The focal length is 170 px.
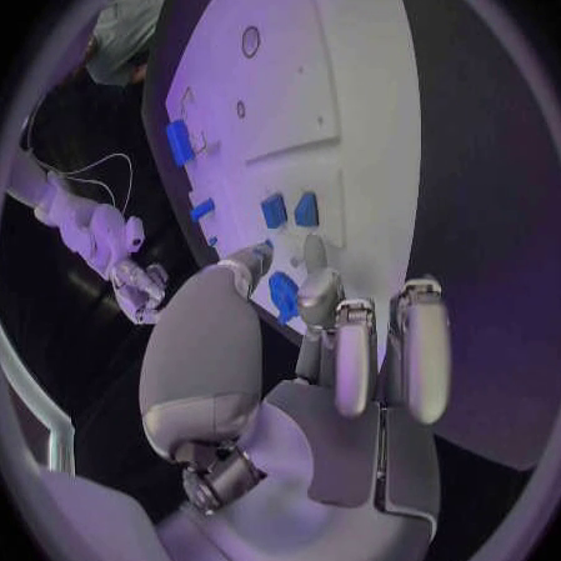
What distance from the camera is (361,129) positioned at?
0.266 ft

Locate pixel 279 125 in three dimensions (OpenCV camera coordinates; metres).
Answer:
(-0.002, -0.096, 0.112)

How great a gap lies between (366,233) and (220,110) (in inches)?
7.01

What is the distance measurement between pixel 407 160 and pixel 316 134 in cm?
6.0

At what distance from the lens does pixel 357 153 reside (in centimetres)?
9.1

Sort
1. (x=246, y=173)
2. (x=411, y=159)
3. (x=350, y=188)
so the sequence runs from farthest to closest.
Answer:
1. (x=246, y=173)
2. (x=350, y=188)
3. (x=411, y=159)

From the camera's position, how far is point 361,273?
0.137 metres

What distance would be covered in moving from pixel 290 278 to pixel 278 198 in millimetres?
99

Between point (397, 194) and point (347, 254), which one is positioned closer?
point (397, 194)

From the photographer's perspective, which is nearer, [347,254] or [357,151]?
[357,151]

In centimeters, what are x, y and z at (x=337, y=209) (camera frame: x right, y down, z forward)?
(4.2, -4.2, 11.7)

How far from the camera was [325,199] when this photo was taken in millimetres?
119

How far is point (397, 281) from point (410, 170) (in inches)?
2.69

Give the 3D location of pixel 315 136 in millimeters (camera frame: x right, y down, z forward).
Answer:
(23, -78, 98)

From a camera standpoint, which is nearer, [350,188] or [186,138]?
[350,188]

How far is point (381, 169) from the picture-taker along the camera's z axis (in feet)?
0.281

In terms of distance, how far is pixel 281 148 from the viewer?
12.1cm

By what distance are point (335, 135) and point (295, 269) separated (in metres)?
0.132

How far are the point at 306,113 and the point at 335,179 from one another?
0.042 m

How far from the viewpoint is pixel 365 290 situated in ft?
0.465

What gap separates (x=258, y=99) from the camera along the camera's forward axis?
0.359 feet

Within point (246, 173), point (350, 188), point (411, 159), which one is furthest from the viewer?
point (246, 173)

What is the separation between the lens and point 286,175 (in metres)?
0.134
